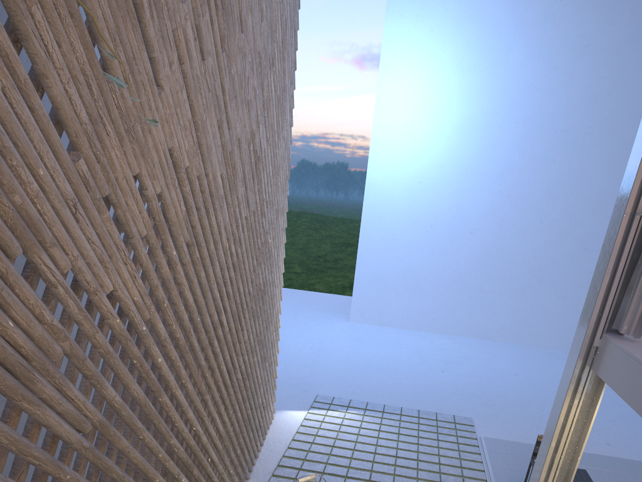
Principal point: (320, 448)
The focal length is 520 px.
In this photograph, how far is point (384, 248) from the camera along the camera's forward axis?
811 cm

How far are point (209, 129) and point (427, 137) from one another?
6.80 m

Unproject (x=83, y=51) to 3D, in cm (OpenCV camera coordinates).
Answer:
(-44, -74, 96)

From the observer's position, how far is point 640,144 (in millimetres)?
2038

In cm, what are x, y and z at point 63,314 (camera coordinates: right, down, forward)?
(-57, -30, 114)

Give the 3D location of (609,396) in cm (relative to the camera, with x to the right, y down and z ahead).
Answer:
(347, -62, 622)

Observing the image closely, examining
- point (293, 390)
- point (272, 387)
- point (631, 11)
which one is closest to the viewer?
point (272, 387)

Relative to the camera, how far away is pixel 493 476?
4004mm

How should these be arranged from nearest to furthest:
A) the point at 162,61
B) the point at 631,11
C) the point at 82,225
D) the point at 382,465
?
the point at 82,225
the point at 162,61
the point at 382,465
the point at 631,11

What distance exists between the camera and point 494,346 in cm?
803

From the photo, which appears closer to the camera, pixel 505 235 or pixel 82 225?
pixel 82 225

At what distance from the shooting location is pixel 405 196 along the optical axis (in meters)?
7.75

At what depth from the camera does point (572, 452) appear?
2.61 m

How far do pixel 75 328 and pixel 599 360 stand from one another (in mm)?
2980

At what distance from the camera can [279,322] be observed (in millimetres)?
4290

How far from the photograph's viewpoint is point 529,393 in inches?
237

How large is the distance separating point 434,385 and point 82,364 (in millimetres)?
5243

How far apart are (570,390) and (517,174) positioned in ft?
20.9

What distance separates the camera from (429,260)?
26.5 ft

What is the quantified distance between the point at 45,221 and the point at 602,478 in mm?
4300

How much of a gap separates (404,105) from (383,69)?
20.8 inches

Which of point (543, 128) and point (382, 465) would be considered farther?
point (543, 128)

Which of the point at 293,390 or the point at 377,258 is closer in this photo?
the point at 293,390
